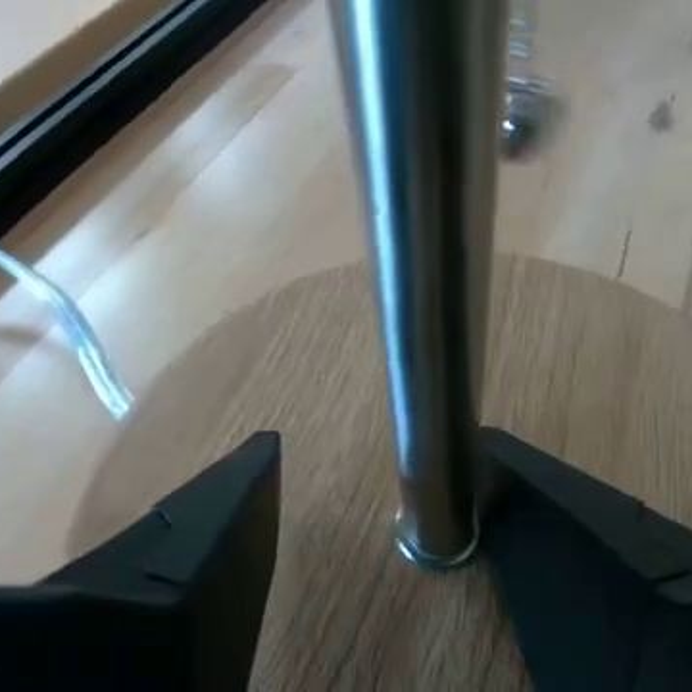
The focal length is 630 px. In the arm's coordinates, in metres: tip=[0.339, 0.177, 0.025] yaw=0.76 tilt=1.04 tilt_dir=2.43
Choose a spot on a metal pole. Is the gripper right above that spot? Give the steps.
Metal pole: at (412, 270)
Where the gripper would land: (389, 476)
Offset right in the image ≈ 0.007 m
Offset up in the image ≈ -0.010 m (measured in the arm's xy plane; from this camera angle, the point appears above the landing spot)
Image right, in the arm's axes = (cos(yaw), sin(yaw)) = (cos(0.76), sin(0.76)) = (0.725, 0.689)
Image up, in the arm's axes = (-sin(yaw), cos(yaw)) = (-0.689, 0.725)
Move = offset right · image right + offset up · image up = 0.007 · (0.725, 0.689) + (-0.010) · (-0.689, 0.725) = (0.012, -0.002) m
Target = tip + move = (0.339, 0.177) + (0.012, -0.002) = (0.351, 0.175) m
Distance to move = √(0.012² + (-0.002)²) = 0.012 m
Lined up (within 0.02 m)? 0.012 < 0.02, so yes
